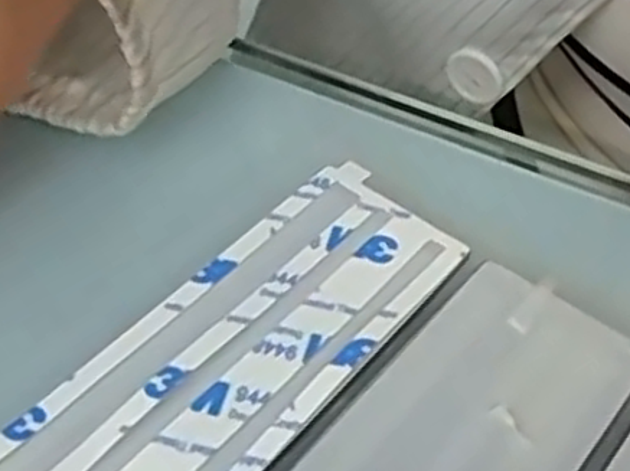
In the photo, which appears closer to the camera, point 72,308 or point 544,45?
point 72,308

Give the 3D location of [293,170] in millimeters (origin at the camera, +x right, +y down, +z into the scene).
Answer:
(-5, -14, 208)

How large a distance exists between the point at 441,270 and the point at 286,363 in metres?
0.036

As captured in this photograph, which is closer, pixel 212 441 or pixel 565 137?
pixel 212 441

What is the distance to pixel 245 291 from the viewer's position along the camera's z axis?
0.175 metres

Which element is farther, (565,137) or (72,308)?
(565,137)

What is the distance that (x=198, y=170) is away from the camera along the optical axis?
207 mm

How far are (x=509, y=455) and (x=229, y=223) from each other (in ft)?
0.248

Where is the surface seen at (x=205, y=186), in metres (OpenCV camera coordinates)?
(-0.023, -0.010, 0.203)

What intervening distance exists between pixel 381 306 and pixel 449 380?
0.75 inches

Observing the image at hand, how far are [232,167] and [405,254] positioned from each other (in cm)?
4.8

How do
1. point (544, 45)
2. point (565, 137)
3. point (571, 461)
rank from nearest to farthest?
1. point (571, 461)
2. point (544, 45)
3. point (565, 137)

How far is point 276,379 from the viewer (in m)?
0.162

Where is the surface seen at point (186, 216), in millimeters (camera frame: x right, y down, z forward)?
(-26, -4, 197)

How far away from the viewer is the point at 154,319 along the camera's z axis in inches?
6.69

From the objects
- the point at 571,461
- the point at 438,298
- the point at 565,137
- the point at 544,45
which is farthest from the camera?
the point at 565,137

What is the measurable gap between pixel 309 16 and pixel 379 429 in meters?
0.198

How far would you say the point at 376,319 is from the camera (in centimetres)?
16.9

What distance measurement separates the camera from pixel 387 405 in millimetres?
159

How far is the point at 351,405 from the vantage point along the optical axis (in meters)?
0.159

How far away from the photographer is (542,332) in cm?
16.9

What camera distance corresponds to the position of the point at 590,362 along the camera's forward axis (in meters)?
0.164

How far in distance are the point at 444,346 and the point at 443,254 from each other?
0.83 inches
